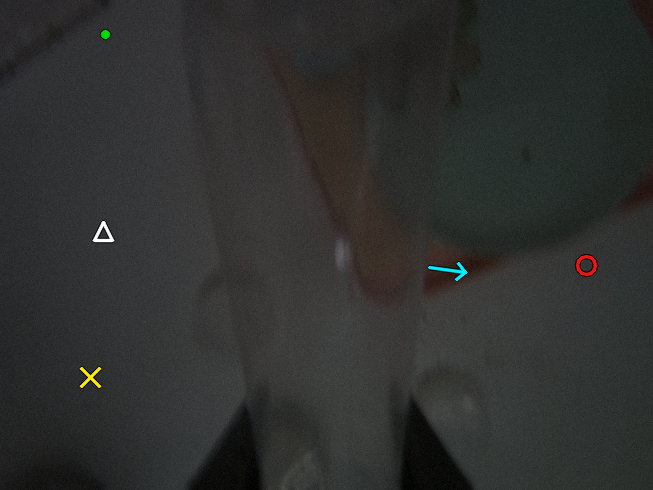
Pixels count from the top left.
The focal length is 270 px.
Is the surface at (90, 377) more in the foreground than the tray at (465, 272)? No
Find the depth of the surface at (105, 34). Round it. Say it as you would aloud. Twenty-six centimetres
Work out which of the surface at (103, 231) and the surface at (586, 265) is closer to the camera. The surface at (586, 265)
